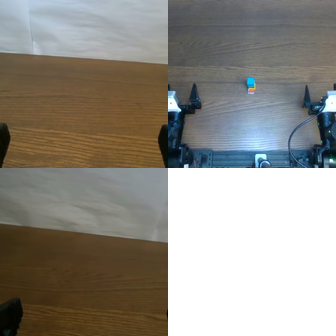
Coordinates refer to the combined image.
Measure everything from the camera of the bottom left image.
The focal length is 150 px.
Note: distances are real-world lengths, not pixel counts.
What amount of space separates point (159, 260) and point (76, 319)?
14.28 inches

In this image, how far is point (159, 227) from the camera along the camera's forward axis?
61.8 cm

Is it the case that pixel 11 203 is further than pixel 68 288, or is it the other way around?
pixel 11 203

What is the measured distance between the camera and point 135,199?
569mm

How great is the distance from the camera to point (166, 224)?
1.997 ft

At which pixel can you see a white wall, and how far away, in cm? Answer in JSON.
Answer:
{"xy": [96, 201], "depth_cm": 58.6}

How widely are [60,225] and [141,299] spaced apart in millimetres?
444

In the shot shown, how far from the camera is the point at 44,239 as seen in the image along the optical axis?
1.884 feet

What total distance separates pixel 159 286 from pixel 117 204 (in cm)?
34.7

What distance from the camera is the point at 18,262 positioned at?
1.422 feet

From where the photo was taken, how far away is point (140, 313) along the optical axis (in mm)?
311

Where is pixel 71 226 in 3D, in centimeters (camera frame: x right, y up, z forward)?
(-5.1, 11.0, 64.6)

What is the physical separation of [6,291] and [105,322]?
0.22 meters

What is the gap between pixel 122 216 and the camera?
1.994ft

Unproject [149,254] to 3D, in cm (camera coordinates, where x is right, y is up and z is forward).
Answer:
(23.8, -0.8, 53.8)

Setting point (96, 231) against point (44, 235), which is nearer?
point (44, 235)

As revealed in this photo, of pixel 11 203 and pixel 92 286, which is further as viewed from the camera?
pixel 11 203

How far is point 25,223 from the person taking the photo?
0.65 m
